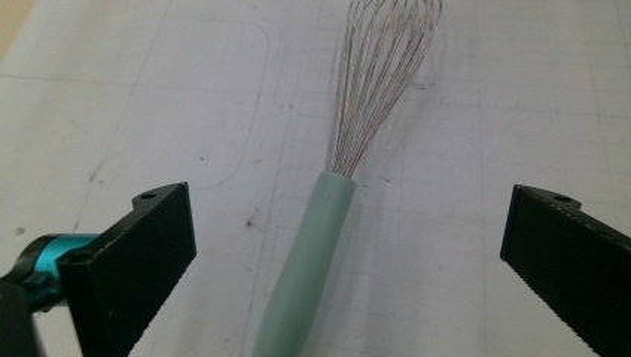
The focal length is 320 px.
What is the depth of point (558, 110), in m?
0.208
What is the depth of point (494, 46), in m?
0.231
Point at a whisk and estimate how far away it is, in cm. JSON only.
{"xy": [390, 26], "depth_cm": 24.6}
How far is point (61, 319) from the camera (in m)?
0.188
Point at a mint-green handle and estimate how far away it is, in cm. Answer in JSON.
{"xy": [295, 301], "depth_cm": 16.1}
